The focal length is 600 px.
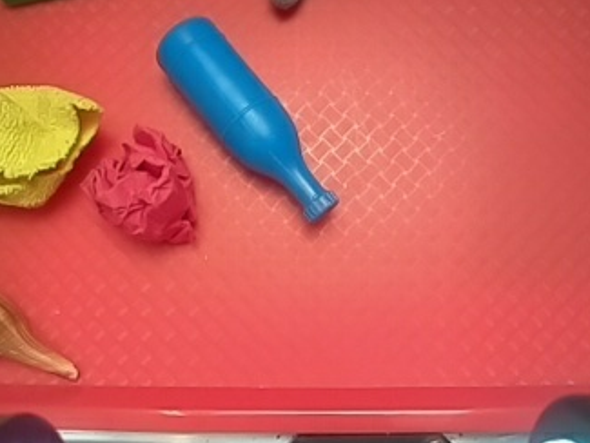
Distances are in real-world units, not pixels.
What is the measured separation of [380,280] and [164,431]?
5.10 inches

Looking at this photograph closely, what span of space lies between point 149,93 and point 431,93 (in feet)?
0.481

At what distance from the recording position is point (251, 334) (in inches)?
11.81

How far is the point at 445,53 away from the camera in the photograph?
0.316 meters

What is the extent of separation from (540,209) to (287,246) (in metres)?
0.131

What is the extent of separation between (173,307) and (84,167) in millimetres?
86

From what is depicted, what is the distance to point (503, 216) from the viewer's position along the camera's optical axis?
30.7 cm

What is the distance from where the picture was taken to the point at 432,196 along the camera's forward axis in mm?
307

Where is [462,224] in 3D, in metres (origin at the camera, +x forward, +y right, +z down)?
(0.306, 0.085, 0.001)

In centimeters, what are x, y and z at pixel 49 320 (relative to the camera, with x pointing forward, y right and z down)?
(30.1, -12.6, 5.1)

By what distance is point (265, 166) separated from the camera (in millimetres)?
287

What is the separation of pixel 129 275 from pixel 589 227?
0.237 meters

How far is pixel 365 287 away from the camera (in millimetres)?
302

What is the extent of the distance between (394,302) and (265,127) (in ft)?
0.353

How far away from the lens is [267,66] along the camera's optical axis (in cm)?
31.4

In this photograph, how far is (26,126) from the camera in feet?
0.909

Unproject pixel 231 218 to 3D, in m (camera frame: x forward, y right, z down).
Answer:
(0.305, -0.032, -0.001)

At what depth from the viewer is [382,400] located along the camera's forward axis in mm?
291
